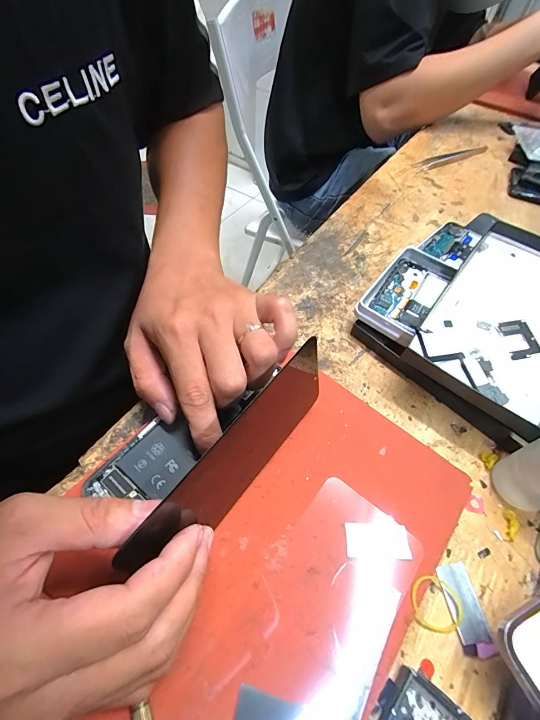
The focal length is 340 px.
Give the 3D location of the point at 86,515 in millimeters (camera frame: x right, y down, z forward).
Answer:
(-84, 71, 157)

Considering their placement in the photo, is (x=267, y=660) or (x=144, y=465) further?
(x=144, y=465)

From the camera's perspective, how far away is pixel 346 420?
10.24 inches

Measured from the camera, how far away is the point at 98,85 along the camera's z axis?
208 mm

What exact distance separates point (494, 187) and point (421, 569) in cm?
48.7

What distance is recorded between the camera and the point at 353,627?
0.627 feet

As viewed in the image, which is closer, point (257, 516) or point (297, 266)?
point (257, 516)

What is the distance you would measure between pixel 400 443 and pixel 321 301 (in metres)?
0.151

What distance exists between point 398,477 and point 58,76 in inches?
12.40

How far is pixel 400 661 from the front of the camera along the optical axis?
18.8cm

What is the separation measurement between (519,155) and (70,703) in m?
0.683

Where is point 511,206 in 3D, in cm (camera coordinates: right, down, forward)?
(30.5, -19.4, 43.4)

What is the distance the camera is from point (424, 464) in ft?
0.805

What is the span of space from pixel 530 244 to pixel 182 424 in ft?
1.080

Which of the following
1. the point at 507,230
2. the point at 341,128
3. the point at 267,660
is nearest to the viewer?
the point at 267,660

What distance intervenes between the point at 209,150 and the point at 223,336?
0.766 feet

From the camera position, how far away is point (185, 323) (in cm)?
21.7

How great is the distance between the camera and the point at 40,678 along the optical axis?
11.7 centimetres

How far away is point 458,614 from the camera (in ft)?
0.655

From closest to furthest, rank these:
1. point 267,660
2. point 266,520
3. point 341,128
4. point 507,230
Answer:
point 267,660, point 266,520, point 507,230, point 341,128

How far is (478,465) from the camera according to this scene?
252 millimetres

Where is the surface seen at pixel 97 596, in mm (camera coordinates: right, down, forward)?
(-66, 90, 131)

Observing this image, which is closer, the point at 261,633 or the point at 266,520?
the point at 261,633
